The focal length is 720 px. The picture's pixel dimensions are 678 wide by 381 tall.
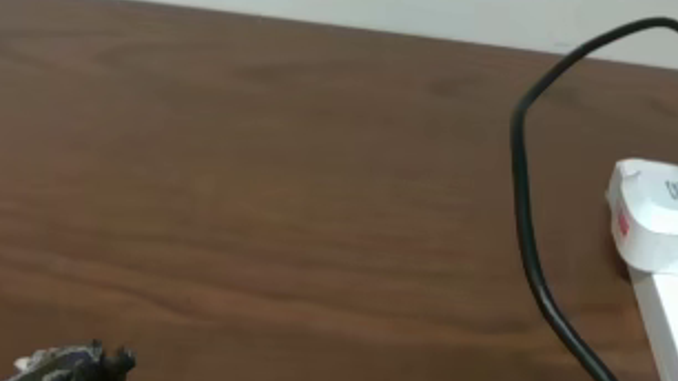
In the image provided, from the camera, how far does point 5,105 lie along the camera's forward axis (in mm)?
487

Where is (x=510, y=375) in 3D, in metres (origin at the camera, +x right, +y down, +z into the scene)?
(0.074, 0.079, 0.304)

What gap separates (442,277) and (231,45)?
30.1 centimetres

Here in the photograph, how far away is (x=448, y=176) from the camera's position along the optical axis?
16.98 inches

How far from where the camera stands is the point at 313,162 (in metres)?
0.440

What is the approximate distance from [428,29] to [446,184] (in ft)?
0.724

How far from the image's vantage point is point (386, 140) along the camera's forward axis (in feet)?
1.523

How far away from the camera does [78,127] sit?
0.467 meters

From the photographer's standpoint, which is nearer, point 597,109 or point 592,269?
point 592,269

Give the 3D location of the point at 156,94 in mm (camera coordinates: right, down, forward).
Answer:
(-119, -65, 505)

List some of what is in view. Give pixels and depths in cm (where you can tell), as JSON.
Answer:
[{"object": "white adapter", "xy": [674, 207], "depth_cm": 31.7}, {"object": "black charger cable", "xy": [532, 264]}]

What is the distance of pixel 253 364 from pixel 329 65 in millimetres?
293

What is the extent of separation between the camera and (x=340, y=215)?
0.396 metres

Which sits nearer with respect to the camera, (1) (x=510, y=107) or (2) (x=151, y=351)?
(2) (x=151, y=351)

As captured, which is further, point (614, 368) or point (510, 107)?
point (510, 107)

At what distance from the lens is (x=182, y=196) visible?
0.410m

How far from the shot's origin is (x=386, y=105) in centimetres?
50.1

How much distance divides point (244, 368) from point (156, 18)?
1.253 feet
